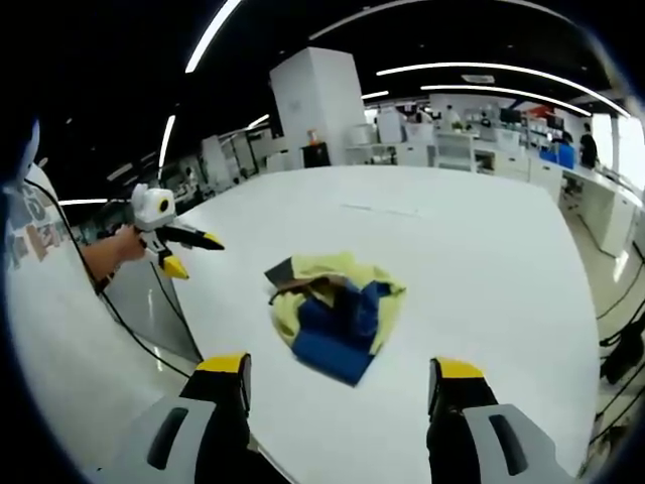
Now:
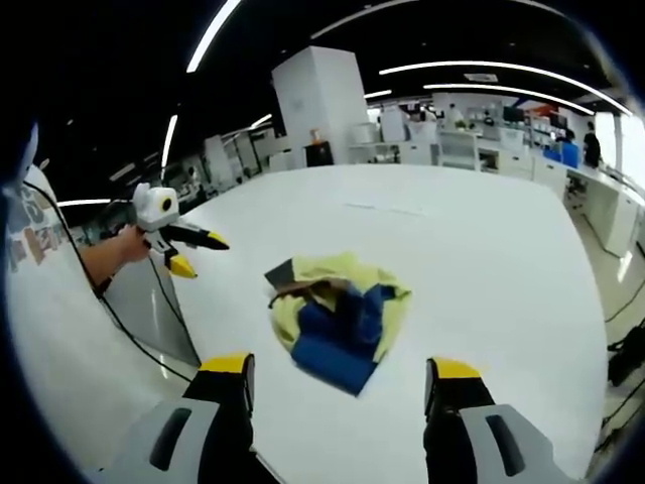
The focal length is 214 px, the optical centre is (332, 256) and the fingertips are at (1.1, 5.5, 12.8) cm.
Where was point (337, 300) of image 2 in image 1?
[335, 296]
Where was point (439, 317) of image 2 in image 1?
[433, 313]
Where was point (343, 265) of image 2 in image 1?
[341, 263]
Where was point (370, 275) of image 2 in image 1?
[366, 273]
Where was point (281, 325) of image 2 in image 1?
[282, 320]
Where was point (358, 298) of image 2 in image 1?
[355, 294]
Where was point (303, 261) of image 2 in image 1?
[303, 260]
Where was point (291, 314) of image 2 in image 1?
[291, 309]
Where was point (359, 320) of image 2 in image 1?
[356, 315]
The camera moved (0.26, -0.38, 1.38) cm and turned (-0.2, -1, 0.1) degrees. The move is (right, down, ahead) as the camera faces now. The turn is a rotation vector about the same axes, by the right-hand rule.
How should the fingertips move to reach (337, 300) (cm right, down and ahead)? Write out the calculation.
Match in image 1: (335, 296)
Lens distortion: small
Without the rotation = (335, 296) rotated by (0.2, 1, -0.1) degrees = (339, 295)
Parallax in y = 295 − 300 = -5 px, too small to triangulate
Estimated depth ≈ 25.3 cm
Right of the camera ≈ 0.6 cm
Down from the camera ≈ 5.4 cm
From the fingertips = (right, down, depth) − fingertips = (0.6, 5.4, 25.3) − (1.1, 5.5, 12.8) = (-0.5, -0.1, 12.5) cm
If I closed now, would that point be between the fingertips? no
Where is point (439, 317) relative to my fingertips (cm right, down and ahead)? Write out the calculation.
Match in image 1: (433, 313)
Lens distortion: too large to triangulate
Estimated depth ≈ 25.4 cm
Right of the camera ≈ 14.4 cm
Down from the camera ≈ 8.2 cm
From the fingertips = (right, down, depth) − fingertips = (14.4, 8.2, 25.4) − (1.1, 5.5, 12.8) = (13.3, 2.7, 12.6) cm
If I closed now, would that point be between the fingertips? no
